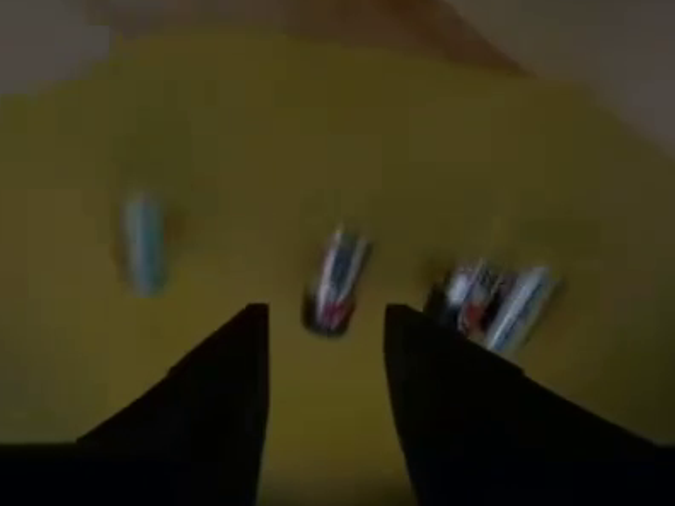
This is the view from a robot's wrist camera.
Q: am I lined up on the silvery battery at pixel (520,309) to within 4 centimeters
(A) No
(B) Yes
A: A
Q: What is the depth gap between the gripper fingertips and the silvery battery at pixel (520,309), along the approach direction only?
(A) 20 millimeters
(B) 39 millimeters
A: B
